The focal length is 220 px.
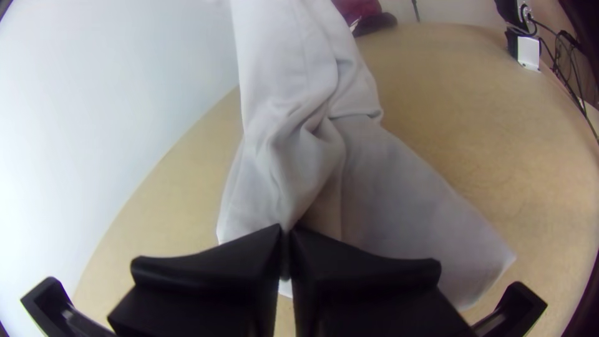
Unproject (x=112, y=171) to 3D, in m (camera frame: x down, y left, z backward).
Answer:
(-0.002, 0.405, -0.388)

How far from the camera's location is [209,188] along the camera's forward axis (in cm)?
24.8

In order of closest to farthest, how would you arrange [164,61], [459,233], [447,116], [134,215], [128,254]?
[459,233], [447,116], [128,254], [134,215], [164,61]

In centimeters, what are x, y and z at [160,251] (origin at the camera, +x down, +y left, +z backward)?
(9.1, 14.3, -20.6)

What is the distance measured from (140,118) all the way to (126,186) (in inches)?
6.64

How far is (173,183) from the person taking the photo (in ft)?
0.972

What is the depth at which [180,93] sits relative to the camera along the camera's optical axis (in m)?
0.501

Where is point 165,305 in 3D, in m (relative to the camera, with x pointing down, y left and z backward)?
(0.028, 0.025, -0.034)

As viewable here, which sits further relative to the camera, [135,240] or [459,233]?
[135,240]

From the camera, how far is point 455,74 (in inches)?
8.21

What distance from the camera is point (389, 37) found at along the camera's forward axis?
0.385 m

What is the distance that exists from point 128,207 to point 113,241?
7.4 cm

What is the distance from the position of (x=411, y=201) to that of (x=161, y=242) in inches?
10.14

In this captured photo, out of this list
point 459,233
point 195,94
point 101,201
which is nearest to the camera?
point 459,233

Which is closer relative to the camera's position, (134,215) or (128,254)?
(128,254)

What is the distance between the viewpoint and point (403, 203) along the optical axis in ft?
0.433

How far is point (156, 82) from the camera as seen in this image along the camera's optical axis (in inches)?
17.38

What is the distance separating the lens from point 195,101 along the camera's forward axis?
1.777 ft

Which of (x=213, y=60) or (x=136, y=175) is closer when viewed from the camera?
(x=136, y=175)

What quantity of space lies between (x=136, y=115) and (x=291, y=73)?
18.06 inches

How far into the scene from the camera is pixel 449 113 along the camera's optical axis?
17.2cm

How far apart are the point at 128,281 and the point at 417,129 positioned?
371 millimetres

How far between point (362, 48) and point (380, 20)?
167 mm
